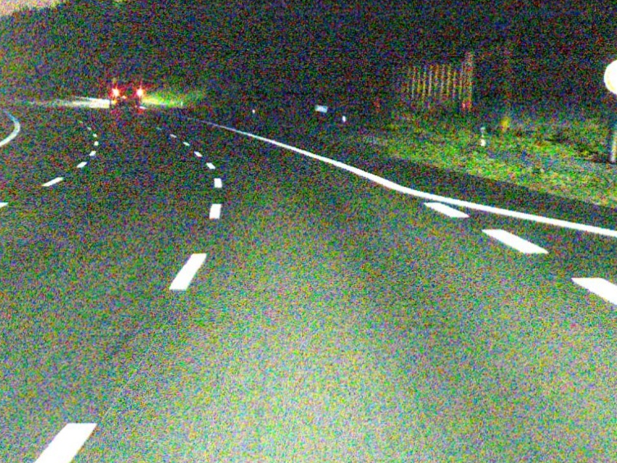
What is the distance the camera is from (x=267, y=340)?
19.1 meters

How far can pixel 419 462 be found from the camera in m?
12.4

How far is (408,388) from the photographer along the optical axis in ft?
52.1

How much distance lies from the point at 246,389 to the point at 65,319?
527cm

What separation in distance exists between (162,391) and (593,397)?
2.37 meters

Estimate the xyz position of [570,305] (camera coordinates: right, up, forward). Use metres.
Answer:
(2.13, -0.60, 22.81)

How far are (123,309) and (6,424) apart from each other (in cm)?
795

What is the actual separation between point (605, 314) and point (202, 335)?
12.7 ft

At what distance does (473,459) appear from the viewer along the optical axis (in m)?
12.7

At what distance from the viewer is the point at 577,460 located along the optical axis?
12448 millimetres

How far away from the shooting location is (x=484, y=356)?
17.8 m

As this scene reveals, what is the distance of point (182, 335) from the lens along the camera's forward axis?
19129 mm

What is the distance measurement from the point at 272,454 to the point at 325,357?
4988mm

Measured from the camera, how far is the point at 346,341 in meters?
19.0

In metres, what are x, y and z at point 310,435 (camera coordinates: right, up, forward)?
(0.01, -0.98, 13.62)

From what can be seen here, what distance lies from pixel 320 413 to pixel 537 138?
56933 mm

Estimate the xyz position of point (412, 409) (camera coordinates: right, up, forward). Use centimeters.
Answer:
(54, -92, 1468)

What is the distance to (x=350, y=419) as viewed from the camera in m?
14.2
